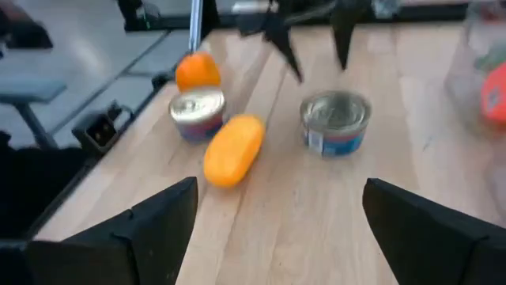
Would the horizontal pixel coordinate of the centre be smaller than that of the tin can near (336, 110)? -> yes
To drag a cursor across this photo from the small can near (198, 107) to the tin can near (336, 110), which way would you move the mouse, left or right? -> right
